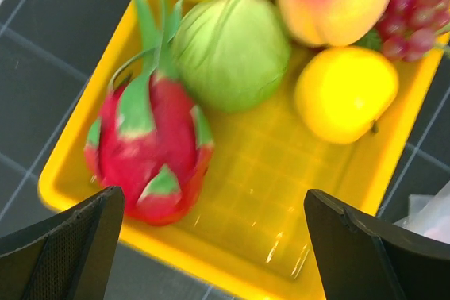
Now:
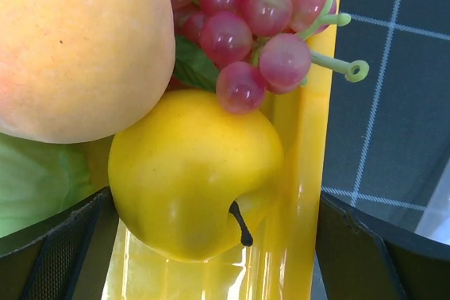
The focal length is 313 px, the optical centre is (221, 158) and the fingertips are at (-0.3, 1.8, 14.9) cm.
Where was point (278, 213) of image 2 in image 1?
[386, 126]
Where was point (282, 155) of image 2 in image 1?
[397, 91]
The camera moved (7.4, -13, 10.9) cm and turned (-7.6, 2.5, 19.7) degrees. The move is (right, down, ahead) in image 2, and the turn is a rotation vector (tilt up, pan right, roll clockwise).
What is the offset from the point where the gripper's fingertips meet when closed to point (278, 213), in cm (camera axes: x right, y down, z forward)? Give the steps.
Same point in image 1: (386, 126)
Lens distortion: small
With the camera's turn undone = (386, 126) rotated by (7.6, -2.5, -19.7) degrees = (347, 32)
Disparity in y = 32 - 213 = -181 px
Pixels from centre = 32 - 158 = -126 px
Depth = (focal length * move down - pixels from centre * move ahead) / disparity = (313 * (-13) - (-126) * 10.9) / (-181) = (-4069 - (-1373.4)) / (-181) = -2695.6 / (-181) = 14.9 cm
Right of the camera = (x - centre x) * depth / focal length = (278 - 221) * 14.9 / 313 = 2.7 cm
Down from the camera = (y - centre y) * depth / focal length = (213 - 158) * 14.9 / 313 = 2.6 cm
Offset = (right, down, depth) - fingertips = (2.7, 2.6, 14.9) - (-0.3, 1.8, 14.9) = (3.0, 0.8, 0.0) cm
Between the fingers? maybe
